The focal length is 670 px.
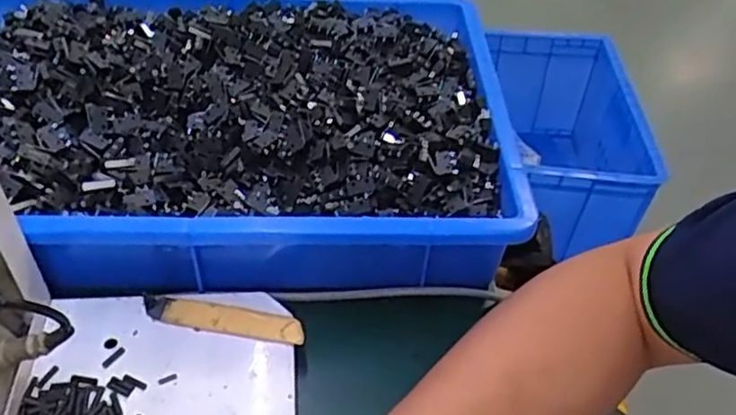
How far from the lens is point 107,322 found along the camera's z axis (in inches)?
16.62

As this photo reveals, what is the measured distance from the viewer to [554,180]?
958 mm

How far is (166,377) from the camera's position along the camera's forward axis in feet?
1.30

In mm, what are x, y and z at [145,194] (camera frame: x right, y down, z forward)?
(-144, -8, 436)

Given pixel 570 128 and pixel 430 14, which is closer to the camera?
pixel 430 14

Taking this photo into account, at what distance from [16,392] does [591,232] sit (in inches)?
32.34

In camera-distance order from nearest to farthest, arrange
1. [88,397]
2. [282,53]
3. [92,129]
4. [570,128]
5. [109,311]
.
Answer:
[88,397] → [109,311] → [92,129] → [282,53] → [570,128]

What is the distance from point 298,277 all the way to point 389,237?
7.7 centimetres

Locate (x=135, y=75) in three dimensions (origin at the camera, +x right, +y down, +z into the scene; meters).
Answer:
(-0.173, -0.099, 0.500)

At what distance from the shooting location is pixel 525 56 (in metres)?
1.25

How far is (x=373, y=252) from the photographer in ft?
1.38

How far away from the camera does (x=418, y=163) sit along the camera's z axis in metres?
0.46

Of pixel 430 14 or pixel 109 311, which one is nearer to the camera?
pixel 109 311

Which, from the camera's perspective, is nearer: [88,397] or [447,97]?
[88,397]

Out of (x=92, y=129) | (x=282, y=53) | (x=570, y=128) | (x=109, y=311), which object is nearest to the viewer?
(x=109, y=311)

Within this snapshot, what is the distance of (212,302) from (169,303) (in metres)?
0.03

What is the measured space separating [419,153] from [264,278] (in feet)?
0.44

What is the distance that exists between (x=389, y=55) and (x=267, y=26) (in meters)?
0.10

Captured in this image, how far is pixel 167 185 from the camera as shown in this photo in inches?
17.47

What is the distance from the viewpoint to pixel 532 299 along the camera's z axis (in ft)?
1.25

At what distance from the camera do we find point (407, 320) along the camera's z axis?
44.5 cm

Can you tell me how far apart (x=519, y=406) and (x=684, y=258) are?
11.5cm

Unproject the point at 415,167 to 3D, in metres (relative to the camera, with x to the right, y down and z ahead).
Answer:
(0.032, -0.027, 0.455)
